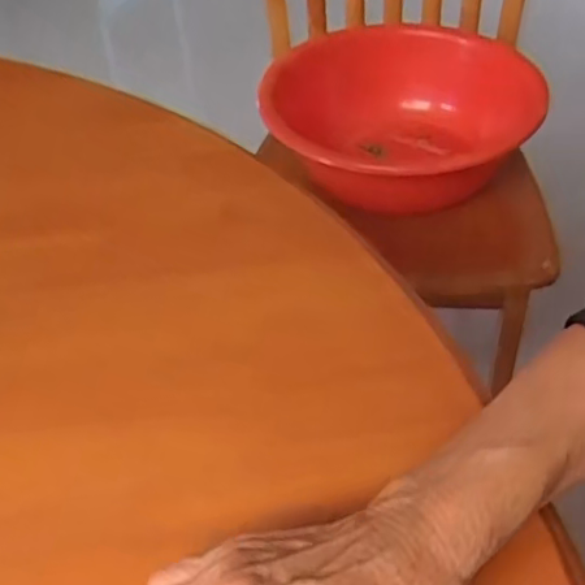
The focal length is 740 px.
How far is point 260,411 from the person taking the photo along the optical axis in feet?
1.21

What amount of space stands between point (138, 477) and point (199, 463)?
0.03m

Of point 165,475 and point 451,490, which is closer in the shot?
point 451,490

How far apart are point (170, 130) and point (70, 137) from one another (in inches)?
2.70

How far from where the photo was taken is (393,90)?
1.04 m

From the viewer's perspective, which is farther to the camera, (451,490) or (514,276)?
(514,276)

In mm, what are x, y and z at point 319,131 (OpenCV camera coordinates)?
(40, -230, 1082)

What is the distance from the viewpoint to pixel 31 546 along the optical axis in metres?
0.32

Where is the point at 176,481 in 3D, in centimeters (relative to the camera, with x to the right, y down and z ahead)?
(-5.3, 8.7, 33.9)

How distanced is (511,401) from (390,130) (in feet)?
2.74

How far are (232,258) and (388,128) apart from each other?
686mm

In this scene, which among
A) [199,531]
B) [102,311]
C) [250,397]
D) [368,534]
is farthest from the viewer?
[102,311]

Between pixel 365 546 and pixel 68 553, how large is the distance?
0.464ft

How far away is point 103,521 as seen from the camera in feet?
1.07

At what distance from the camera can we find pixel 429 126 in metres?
1.08

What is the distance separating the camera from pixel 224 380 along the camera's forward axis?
1.261 feet

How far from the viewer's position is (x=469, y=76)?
100.7cm

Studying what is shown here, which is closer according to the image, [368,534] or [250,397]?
[368,534]

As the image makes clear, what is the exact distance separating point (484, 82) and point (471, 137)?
0.10m

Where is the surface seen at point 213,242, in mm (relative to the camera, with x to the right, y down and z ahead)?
(-47, -30, 461)

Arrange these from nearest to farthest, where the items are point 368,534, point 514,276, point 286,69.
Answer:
point 368,534 < point 514,276 < point 286,69

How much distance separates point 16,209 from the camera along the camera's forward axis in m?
0.49

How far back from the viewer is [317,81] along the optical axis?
1.02 metres
